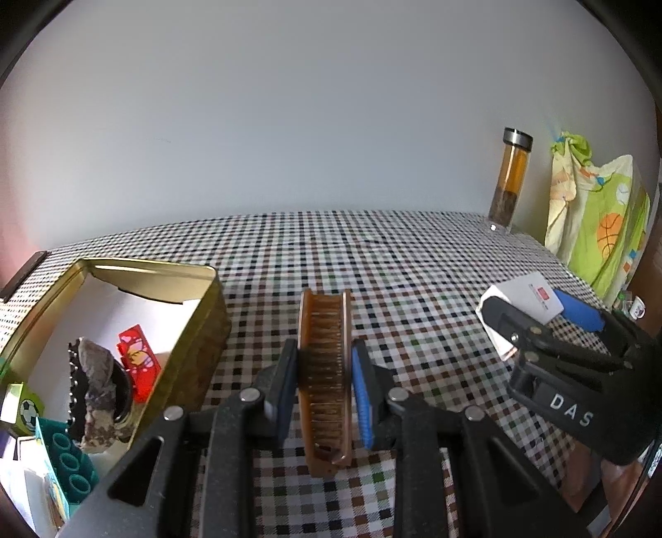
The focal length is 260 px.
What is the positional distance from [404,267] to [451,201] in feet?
0.89

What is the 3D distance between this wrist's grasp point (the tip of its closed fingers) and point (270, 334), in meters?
0.07

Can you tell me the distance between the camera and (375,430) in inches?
2.58

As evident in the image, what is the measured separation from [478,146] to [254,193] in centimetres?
43.2

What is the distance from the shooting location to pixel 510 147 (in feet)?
1.07

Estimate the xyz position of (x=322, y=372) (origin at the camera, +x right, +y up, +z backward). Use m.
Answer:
(-0.001, -0.040, -0.109)

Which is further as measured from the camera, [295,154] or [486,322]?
[295,154]

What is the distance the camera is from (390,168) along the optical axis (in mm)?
386

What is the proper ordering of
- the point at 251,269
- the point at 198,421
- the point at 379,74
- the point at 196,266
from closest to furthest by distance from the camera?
the point at 198,421 → the point at 196,266 → the point at 251,269 → the point at 379,74

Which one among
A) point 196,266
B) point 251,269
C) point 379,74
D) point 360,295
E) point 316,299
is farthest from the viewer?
point 379,74

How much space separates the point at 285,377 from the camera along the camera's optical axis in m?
0.09

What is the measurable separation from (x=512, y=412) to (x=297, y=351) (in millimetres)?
170

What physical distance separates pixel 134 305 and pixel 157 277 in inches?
1.84

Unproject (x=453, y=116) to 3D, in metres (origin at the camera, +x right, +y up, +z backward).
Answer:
(0.233, 0.297, -0.336)

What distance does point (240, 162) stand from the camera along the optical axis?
0.34m

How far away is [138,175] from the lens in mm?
305

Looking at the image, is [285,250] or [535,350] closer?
[535,350]

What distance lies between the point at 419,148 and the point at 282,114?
0.770 feet

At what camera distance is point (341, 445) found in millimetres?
96

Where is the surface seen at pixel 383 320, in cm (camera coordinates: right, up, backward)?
(5.1, -3.2, -21.2)

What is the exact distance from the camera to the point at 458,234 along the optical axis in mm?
375

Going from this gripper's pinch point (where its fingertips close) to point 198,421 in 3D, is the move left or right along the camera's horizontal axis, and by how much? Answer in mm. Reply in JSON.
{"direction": "left", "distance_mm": 41}

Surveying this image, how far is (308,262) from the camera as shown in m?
0.28

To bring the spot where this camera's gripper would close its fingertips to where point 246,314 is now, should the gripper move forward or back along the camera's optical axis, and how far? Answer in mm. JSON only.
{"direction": "forward", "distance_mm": 78}

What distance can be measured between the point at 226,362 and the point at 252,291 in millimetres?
82

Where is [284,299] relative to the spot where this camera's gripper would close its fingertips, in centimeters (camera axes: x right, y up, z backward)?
(-3.5, 1.9, -9.6)

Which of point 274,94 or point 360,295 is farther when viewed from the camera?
point 274,94
